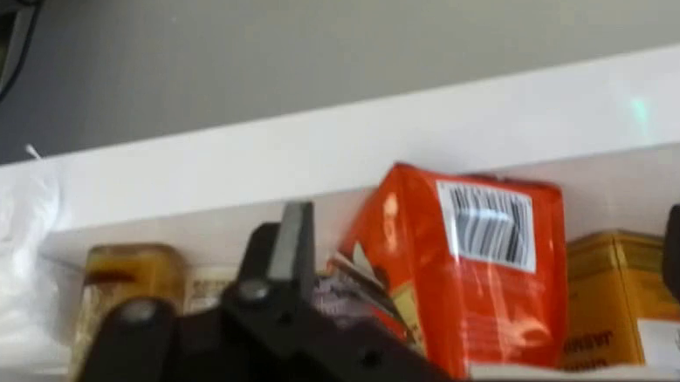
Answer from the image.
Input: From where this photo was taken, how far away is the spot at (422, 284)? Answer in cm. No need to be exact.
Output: about 22 cm
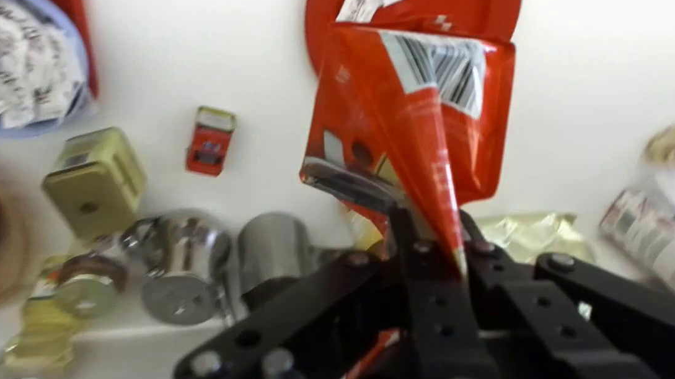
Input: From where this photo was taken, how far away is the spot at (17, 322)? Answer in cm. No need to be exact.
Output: about 64 cm
